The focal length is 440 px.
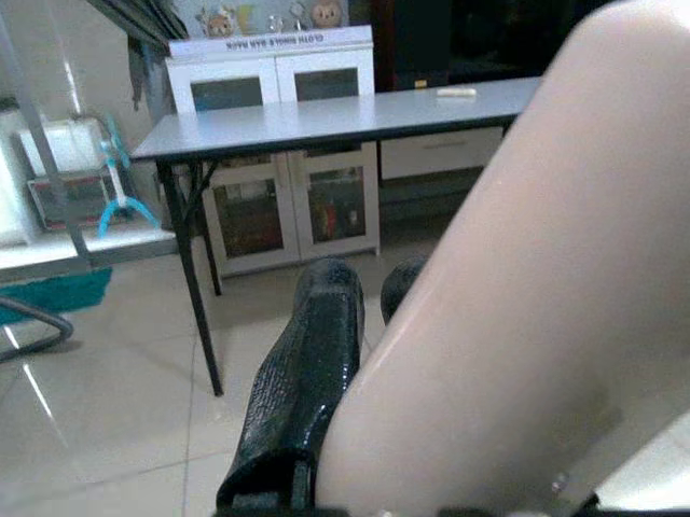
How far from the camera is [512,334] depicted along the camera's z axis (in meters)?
0.05

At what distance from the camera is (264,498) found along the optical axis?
71 millimetres

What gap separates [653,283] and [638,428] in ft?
0.09

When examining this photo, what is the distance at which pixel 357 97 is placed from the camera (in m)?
1.42

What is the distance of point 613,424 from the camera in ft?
0.19

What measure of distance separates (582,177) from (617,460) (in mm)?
46

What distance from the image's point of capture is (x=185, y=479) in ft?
3.03

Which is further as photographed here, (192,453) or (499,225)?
(192,453)

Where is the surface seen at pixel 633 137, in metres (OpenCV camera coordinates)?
(0.029, -0.012, 0.044)

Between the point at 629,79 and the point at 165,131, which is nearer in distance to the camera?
the point at 629,79

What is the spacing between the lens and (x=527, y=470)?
0.06 m

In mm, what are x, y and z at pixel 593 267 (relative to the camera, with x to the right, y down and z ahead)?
(27, 1, 48)

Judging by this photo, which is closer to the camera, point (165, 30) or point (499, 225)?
point (499, 225)

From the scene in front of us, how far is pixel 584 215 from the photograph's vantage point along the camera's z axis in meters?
0.05

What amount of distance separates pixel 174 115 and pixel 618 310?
1.46 metres

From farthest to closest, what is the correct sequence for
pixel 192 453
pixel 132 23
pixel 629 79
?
1. pixel 132 23
2. pixel 192 453
3. pixel 629 79

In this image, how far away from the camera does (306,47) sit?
1373 millimetres

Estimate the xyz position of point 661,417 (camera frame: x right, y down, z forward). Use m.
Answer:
(0.045, 0.023, 0.062)

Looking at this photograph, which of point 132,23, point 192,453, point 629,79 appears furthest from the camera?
point 132,23

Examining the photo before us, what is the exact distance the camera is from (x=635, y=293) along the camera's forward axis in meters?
0.05
